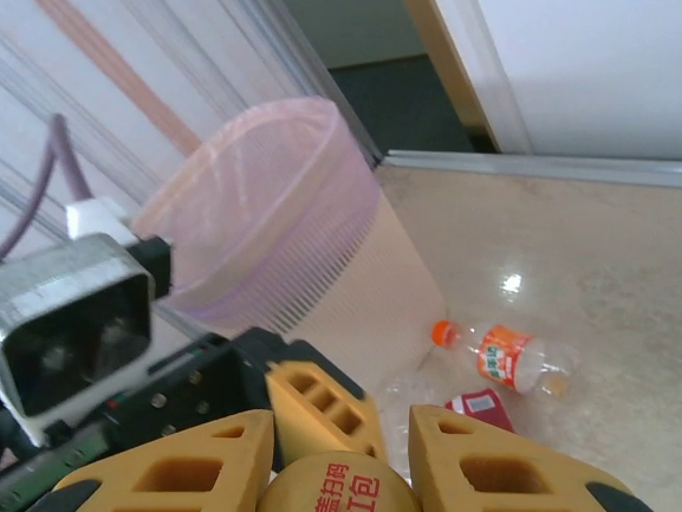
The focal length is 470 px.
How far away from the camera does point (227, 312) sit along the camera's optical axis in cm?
39.0

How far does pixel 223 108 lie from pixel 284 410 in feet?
2.187

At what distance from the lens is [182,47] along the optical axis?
690 mm

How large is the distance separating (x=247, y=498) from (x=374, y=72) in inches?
134.01

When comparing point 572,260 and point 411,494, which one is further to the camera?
point 572,260

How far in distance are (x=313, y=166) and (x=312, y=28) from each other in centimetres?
326.9

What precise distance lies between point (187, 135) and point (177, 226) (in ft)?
0.773

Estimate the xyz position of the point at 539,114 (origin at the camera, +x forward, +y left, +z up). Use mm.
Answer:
(708, -302, 216)

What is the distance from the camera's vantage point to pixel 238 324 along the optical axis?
406mm

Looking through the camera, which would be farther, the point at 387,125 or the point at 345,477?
the point at 387,125

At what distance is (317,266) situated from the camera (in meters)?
0.409

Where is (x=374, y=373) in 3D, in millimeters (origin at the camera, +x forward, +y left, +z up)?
(504, -36, -127)

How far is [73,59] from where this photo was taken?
2.002 feet

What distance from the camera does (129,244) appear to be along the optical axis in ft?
0.466

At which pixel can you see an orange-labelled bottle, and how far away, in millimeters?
(507,356), 446 millimeters

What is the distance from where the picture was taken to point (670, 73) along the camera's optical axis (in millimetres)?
535

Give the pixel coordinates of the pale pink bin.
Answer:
(258, 216)

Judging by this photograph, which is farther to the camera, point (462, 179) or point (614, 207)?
point (462, 179)

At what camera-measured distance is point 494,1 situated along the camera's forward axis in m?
0.602
